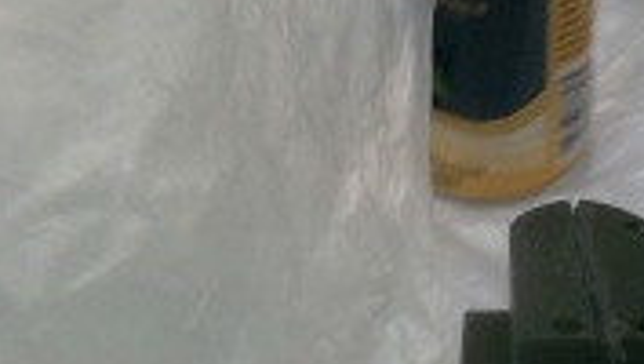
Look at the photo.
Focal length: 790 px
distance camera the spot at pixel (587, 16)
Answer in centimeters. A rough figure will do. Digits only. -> 19
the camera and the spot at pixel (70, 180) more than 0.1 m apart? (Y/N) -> Y
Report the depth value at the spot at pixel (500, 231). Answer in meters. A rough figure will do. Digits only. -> 0.21
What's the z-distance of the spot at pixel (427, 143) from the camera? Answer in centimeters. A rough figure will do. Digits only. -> 21
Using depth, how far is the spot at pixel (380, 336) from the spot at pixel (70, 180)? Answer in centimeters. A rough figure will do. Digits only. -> 10
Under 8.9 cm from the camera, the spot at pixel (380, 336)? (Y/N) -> N
